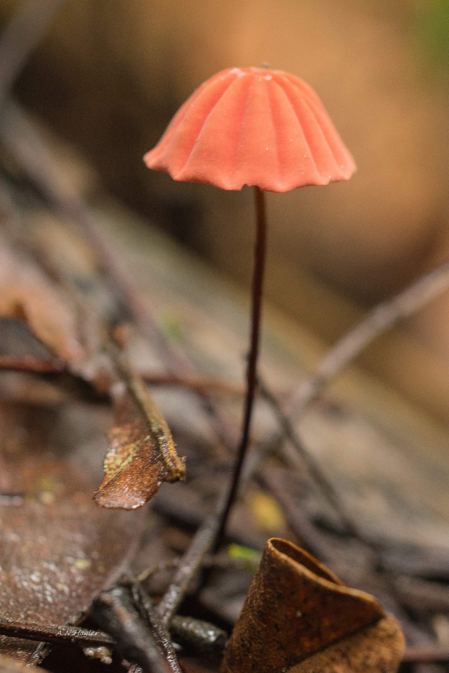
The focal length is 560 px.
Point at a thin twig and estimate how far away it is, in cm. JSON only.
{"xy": [202, 545], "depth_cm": 4.8}
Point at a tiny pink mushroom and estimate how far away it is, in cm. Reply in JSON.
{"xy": [251, 155], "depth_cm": 3.8}
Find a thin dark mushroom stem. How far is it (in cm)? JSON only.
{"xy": [253, 353], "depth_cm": 4.6}
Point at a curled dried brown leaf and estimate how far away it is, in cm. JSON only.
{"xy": [136, 455], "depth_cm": 3.9}
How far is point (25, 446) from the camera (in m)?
0.051
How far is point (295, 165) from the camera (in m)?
0.039
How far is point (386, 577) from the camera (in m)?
0.056
